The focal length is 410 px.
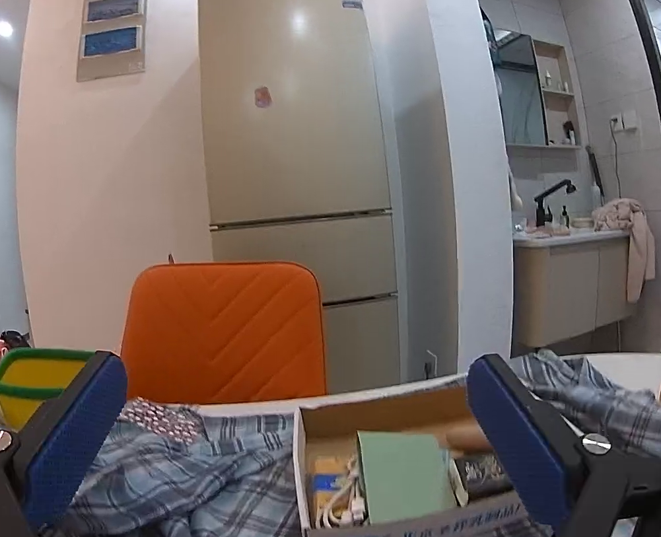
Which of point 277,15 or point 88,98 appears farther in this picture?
point 88,98

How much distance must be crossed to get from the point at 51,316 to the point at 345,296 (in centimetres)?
129.8

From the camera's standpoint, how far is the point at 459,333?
53.57 inches

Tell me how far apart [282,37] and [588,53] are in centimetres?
185.6

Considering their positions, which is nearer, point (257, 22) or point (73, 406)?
point (73, 406)

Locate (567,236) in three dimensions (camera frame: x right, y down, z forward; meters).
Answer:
(0.959, -0.111, 1.435)

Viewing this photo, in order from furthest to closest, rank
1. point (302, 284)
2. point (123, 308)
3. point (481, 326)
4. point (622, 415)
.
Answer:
point (123, 308) → point (481, 326) → point (302, 284) → point (622, 415)

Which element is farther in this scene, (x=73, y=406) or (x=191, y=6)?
(x=191, y=6)

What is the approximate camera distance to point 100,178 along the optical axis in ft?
4.757

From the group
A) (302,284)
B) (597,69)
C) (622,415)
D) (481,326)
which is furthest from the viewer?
(597,69)

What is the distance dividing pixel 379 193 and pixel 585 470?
1.138 metres

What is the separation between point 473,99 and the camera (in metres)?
1.280

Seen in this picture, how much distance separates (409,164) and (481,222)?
1.434 ft

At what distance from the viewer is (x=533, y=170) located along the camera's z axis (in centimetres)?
184.5

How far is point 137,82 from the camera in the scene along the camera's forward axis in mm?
1430

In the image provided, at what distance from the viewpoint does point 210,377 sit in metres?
0.602

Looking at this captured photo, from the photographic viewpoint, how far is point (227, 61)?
1.031m

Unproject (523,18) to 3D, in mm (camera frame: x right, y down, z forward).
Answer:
(1127, -1362, 1781)

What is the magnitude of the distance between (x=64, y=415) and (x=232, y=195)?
1055mm

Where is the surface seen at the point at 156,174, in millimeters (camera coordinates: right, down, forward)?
(-697, -376, 1498)

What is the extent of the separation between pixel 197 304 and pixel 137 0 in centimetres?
159.1

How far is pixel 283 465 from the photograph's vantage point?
1.202 feet

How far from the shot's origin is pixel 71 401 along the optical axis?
0.256 feet
